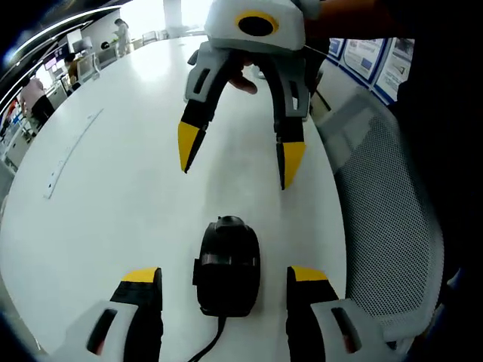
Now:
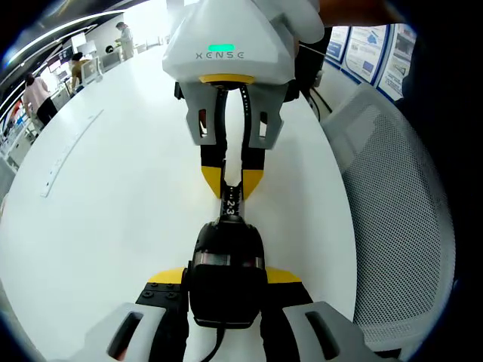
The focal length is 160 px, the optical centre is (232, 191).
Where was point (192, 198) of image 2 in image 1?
[190, 198]
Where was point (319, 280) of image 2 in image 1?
hidden
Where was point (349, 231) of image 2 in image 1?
[340, 230]
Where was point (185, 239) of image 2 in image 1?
[185, 236]
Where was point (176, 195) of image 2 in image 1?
[175, 195]
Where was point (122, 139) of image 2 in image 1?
[122, 139]
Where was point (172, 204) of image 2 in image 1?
[172, 203]
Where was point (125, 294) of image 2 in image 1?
hidden
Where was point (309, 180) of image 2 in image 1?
[302, 180]
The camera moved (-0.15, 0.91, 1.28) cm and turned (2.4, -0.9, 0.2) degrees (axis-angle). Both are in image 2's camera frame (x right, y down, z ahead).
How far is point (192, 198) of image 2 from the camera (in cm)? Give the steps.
In image 1: (190, 198)
Lens distortion: small
Without the rotation = (190, 198) rotated by (-2.4, 0.9, -0.2) degrees = (193, 205)
Shift in y = 205 - 198 = 7 px, too small to triangulate
Estimated depth ≈ 19.1 cm
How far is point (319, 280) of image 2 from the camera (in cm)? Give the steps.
In image 1: hidden, so can't triangulate
Estimated depth ≈ 14.5 cm
